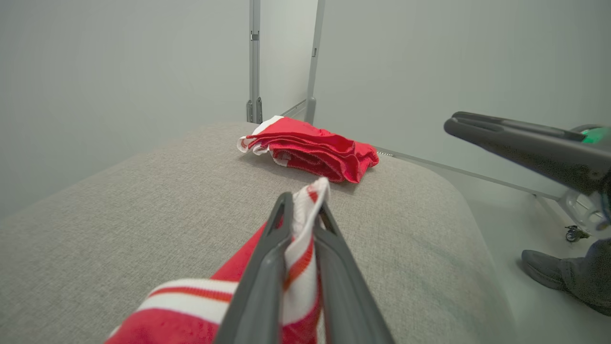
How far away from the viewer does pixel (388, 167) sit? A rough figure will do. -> 38 cm
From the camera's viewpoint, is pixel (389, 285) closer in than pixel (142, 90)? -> yes
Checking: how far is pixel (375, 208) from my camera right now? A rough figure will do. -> 28 cm
